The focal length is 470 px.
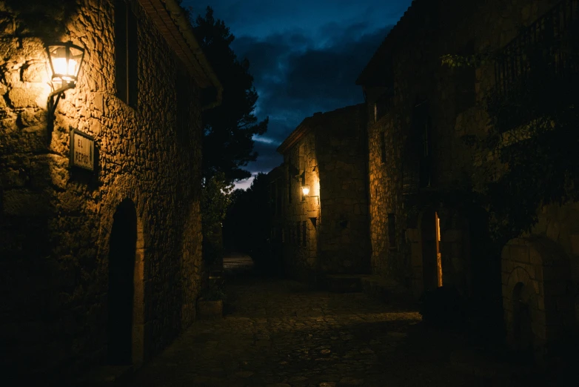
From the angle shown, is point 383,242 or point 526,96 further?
point 383,242

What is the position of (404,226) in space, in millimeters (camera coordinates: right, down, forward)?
(2988, 855, 12250)

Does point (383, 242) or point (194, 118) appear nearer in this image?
point (194, 118)

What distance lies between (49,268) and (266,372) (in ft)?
10.4

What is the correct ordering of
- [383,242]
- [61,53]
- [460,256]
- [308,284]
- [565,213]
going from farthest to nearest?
1. [308,284]
2. [383,242]
3. [460,256]
4. [565,213]
5. [61,53]

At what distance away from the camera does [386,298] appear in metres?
12.2

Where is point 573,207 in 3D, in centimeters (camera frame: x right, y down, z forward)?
(309, 15, 514)

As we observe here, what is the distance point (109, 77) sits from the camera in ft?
17.7

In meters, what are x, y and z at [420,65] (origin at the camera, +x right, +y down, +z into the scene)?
(3.07, -2.98, 11.01)

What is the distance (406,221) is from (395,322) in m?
3.44

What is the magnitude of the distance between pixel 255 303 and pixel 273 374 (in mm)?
7011

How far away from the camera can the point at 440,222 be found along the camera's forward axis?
9789 mm

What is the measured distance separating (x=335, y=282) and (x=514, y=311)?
9273 millimetres

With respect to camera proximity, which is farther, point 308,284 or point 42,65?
point 308,284

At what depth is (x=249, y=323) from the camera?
962 cm

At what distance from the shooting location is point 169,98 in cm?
811

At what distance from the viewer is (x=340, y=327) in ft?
29.8

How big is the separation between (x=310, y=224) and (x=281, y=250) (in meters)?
6.11

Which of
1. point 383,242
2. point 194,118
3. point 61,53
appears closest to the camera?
point 61,53

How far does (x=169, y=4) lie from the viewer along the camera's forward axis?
670 centimetres

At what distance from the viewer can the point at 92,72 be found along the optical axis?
491cm

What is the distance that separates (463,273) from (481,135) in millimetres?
2524

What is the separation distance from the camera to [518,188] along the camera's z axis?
4785mm
